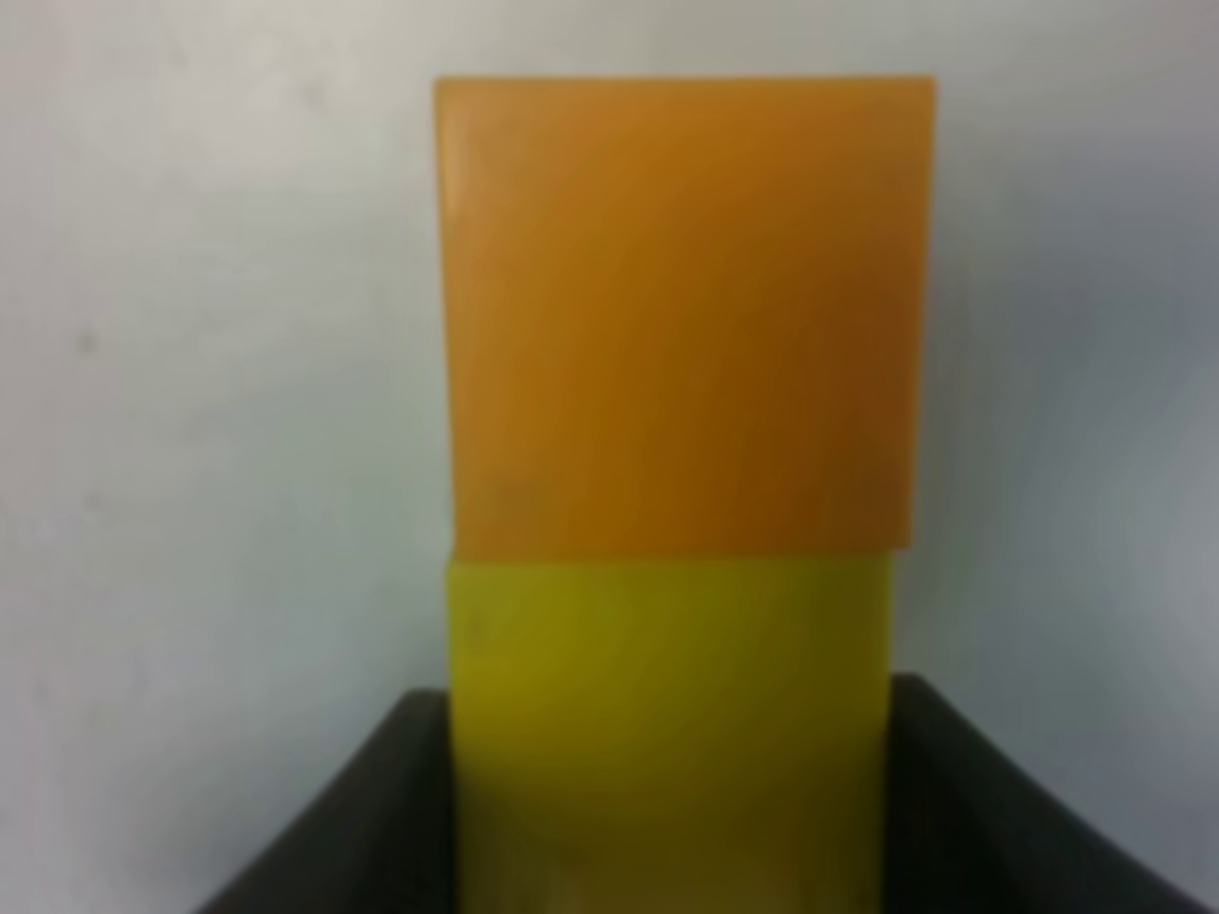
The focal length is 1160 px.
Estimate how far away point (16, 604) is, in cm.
14.2
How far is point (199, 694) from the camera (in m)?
0.146
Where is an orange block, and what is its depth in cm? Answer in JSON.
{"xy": [682, 258], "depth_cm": 11.0}
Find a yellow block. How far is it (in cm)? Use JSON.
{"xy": [671, 722], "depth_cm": 11.9}
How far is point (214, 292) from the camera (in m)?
0.135
